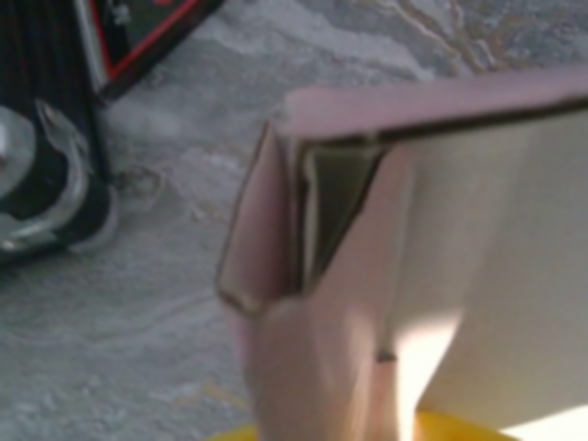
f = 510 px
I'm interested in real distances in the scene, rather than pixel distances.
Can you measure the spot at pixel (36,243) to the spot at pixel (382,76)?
11.3cm
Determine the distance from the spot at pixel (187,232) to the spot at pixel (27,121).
5.8cm
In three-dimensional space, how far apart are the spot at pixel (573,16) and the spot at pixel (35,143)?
16.7cm
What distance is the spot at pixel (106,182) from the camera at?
14.9cm
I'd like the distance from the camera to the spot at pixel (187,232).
16.0cm
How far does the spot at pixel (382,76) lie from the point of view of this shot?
16.8cm
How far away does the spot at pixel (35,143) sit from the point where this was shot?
11.5cm
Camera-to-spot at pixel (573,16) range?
16.6cm
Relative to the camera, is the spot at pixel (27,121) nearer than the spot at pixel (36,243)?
yes
